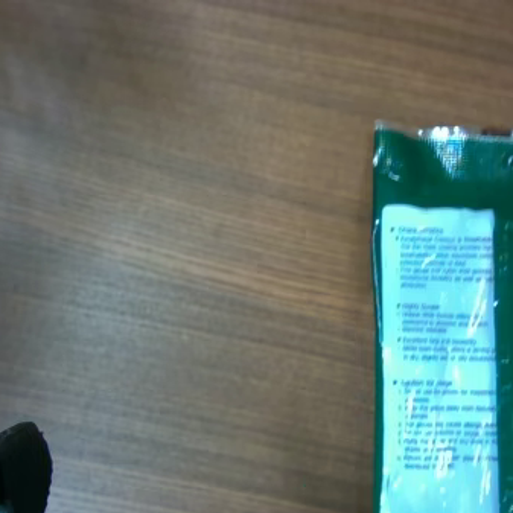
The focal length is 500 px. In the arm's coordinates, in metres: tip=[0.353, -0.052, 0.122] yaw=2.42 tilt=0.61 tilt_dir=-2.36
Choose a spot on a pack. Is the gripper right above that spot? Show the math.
Pack: pixel (510, 242)
Going straight down, the gripper lands at: (289, 391)
Offset right in the image: about 0.103 m
Offset up in the image: about 0.069 m
Image right, in the arm's axes = (cos(yaw), sin(yaw)) = (cos(2.42), sin(2.42)) = (-0.751, 0.661)
Image up, in the arm's axes = (-sin(yaw), cos(yaw)) = (-0.661, -0.751)
Move = offset right * image right + offset up * image up = 0.103 * (-0.751, 0.661) + 0.069 * (-0.661, -0.751) = (-0.123, 0.016) m
Target = tip + move = (0.353, -0.052) + (-0.123, 0.016) = (0.230, -0.036) m
Length of the move = sqrt((-0.123)^2 + 0.016^2) = 0.124 m
Lined up (within 0.02 m)? 0.124 >= 0.02, so no
